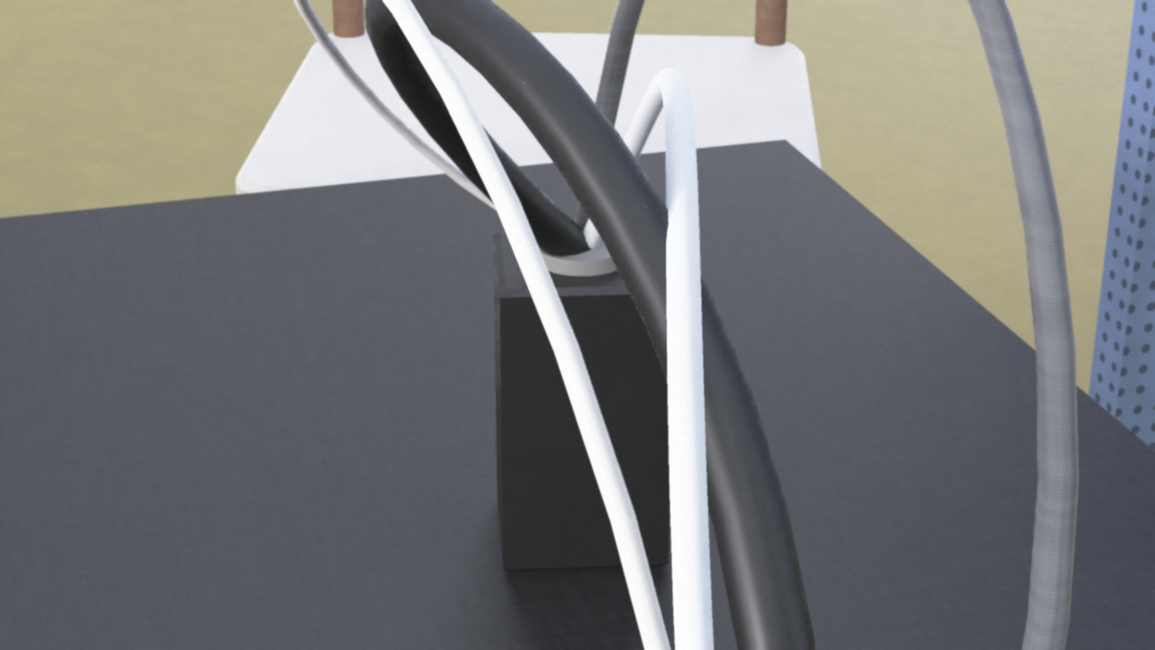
Question: Pixel (622,395): less than 1 metre from camera?
A) Yes B) No
Answer: A) Yes

Question: camera to pixel (722,130) distance pls
A) 1.65 metres B) 0.49 metres C) 0.90 metres D) 3.04 metres
Answer: A) 1.65 metres

Question: Say the depth of pixel (334,621).
A) 1.06 metres B) 0.64 metres
Answer: B) 0.64 metres

Question: Estimate depth: pixel (645,28).
A) 3.53 metres B) 5.50 metres C) 8.58 metres
Answer: A) 3.53 metres

Question: Which of pixel (697,12) or pixel (565,260) is the shorter distance from the camera?
A) pixel (565,260) B) pixel (697,12)
Answer: A) pixel (565,260)

